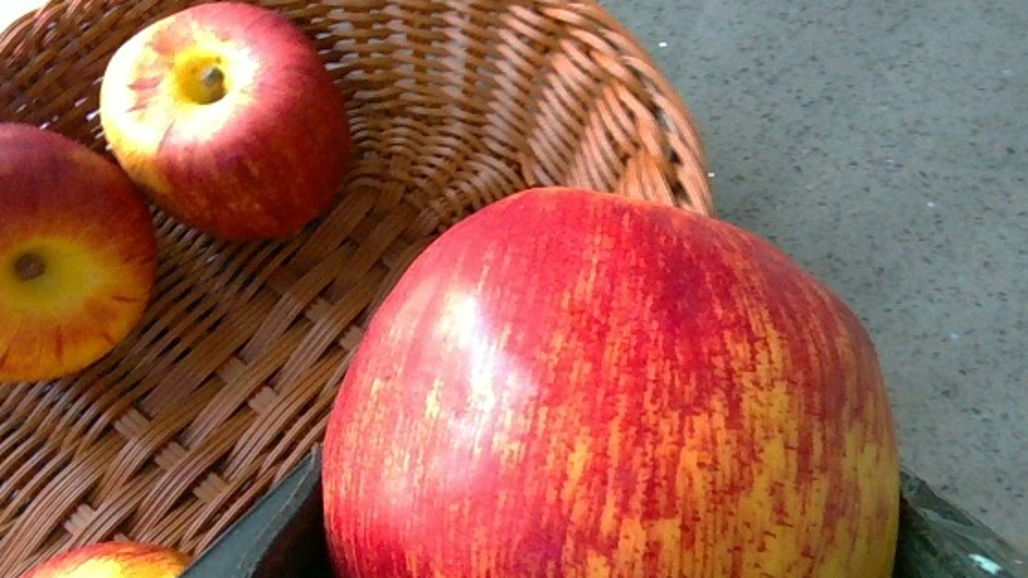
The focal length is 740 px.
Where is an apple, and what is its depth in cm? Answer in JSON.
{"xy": [605, 453], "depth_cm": 6.7}
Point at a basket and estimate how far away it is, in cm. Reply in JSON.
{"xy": [488, 32], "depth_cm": 25.0}
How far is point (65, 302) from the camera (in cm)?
19.6
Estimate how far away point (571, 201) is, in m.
0.09
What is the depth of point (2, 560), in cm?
21.4
